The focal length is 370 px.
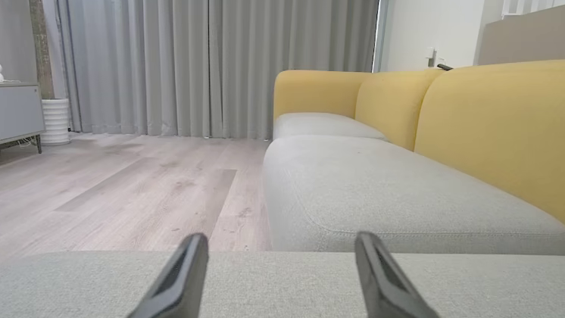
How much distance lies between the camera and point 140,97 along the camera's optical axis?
3.658 metres

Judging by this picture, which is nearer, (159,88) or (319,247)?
(319,247)

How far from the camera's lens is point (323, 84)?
9.347 feet

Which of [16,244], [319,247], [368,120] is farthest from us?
[368,120]

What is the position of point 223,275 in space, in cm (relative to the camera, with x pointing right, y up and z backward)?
(-6.3, -12.4, -38.3)

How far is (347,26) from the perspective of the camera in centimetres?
360.4

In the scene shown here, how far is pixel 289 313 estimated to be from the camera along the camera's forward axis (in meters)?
0.310

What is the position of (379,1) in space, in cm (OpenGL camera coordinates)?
(87.4, 141.7, -357.4)

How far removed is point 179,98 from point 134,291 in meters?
3.506

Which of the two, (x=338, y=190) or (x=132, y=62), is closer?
(x=338, y=190)

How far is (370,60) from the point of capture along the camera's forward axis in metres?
3.665

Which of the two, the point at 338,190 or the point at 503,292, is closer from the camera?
the point at 503,292

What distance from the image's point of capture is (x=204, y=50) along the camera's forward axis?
11.833 feet

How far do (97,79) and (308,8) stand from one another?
208.5cm

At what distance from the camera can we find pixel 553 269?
16.95 inches

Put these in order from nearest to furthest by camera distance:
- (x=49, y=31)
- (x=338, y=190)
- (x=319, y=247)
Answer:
1. (x=319, y=247)
2. (x=338, y=190)
3. (x=49, y=31)

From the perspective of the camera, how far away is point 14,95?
7.835ft

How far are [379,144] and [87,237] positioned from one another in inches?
44.71

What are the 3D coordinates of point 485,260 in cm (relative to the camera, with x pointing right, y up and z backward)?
(25.9, -12.8, -45.6)

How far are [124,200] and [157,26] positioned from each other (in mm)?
2335

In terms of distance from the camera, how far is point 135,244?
1270 millimetres

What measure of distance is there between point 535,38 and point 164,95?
120.02 inches

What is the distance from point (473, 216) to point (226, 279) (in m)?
0.529
